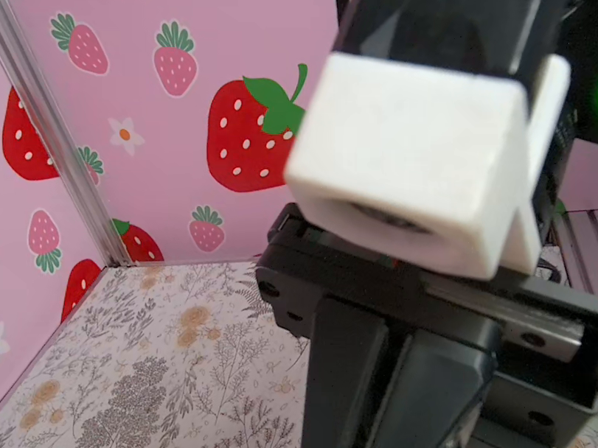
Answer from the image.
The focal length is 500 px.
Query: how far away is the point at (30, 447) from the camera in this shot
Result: It's roughly 22.4 in from the lens.
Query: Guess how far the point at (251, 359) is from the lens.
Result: 23.9 in.
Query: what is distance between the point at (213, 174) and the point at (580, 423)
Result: Best guess: 27.4 in.
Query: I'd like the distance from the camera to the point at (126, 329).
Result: Approximately 28.1 in.
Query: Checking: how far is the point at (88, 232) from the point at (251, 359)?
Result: Best guess: 17.8 in.
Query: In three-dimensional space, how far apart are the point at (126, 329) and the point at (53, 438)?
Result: Looks like 7.0 in.
